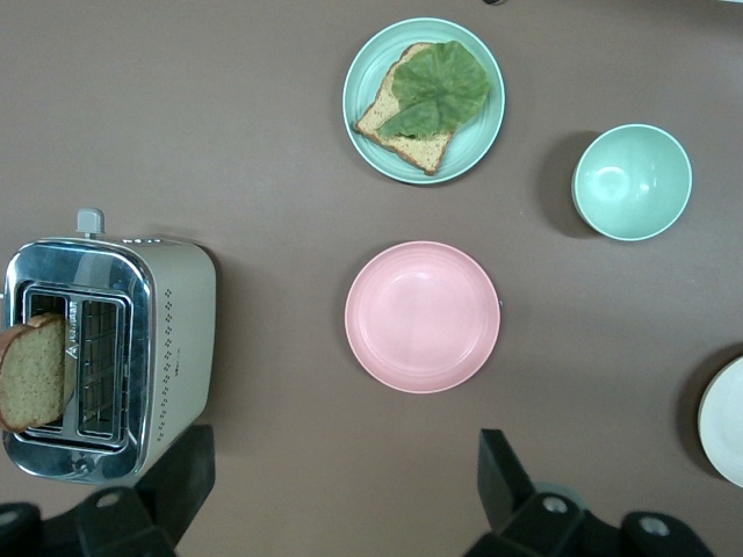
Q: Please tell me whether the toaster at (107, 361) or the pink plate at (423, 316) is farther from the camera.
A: the pink plate
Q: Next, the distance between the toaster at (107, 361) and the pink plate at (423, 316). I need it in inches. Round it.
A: 15 inches
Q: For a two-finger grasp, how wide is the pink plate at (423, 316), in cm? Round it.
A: 20 centimeters
